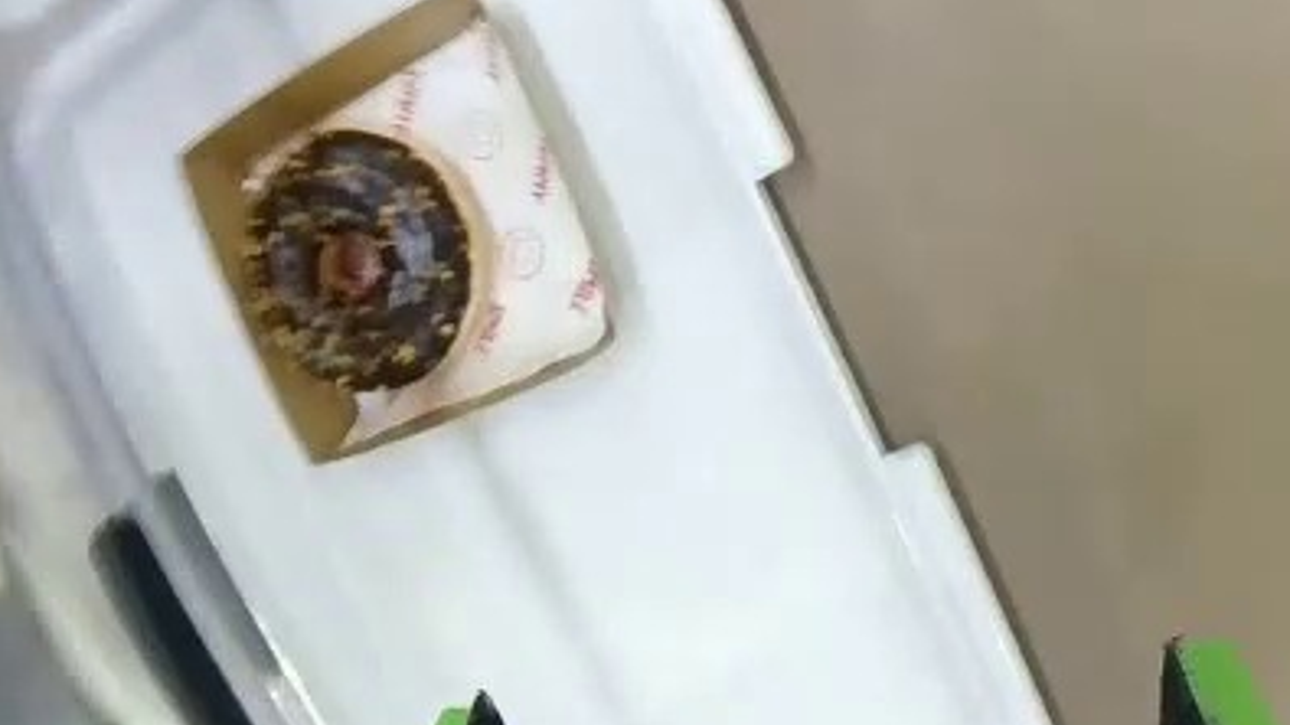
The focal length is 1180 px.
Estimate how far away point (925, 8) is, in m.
0.364
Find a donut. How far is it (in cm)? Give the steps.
Pixel: (354, 236)
Edges: (360, 132), (360, 390)
Size in pixels = 390 - 132 = 258 px
Physical size ≈ 9.2 cm
Distance from the camera = focal length * physical size / size in pixels = 1180 * 9.2 / 258 = 42.1 cm
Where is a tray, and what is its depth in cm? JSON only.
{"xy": [723, 612], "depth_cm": 42.9}
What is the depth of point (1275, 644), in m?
0.386
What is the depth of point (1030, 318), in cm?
38.0
